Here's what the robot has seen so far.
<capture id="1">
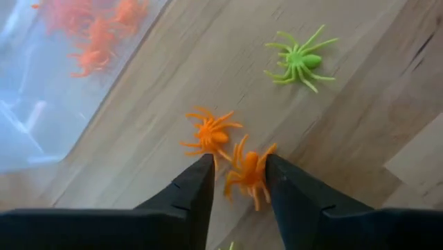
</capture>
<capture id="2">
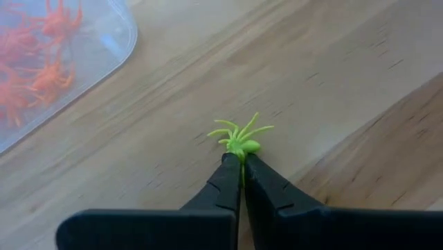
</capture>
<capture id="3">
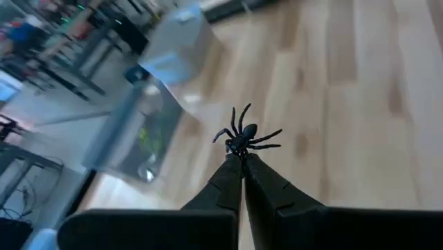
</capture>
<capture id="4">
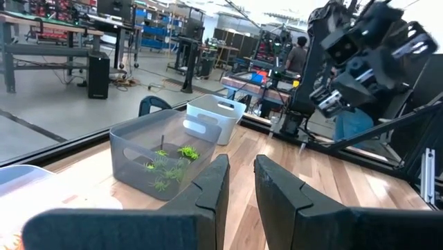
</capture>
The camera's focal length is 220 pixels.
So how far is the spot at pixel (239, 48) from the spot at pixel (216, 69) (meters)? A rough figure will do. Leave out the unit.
0.64
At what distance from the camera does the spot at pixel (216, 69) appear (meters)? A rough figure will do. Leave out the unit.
4.65
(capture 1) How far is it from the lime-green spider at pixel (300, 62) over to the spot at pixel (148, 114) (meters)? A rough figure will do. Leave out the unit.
0.09
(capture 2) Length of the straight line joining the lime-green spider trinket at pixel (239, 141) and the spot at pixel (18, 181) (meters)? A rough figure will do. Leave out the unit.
0.12
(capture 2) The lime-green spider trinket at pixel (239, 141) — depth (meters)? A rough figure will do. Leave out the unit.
0.11
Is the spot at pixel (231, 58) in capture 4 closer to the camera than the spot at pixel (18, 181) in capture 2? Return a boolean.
false
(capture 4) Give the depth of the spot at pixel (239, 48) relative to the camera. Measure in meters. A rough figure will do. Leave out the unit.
4.37
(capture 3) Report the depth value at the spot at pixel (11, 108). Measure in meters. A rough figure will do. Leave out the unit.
4.68
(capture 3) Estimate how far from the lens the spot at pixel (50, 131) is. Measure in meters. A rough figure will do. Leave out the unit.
3.77
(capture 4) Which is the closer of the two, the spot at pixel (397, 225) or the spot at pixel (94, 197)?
spot at pixel (397, 225)
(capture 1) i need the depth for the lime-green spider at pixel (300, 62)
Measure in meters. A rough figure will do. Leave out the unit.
0.11
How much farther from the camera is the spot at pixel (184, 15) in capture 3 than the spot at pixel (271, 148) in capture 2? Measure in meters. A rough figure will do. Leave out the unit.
0.51
